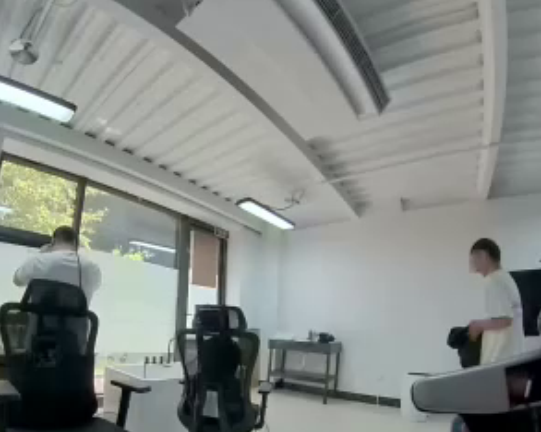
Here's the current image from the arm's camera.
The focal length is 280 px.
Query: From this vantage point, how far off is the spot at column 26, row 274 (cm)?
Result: ~118.9 centimeters
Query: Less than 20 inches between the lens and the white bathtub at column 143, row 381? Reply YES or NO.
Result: NO
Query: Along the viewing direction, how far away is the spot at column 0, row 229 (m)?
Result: ~1.872 meters
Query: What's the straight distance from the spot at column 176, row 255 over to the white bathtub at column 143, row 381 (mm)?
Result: ~2768 millimeters
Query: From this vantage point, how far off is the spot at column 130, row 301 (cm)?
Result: ~288.9 centimeters
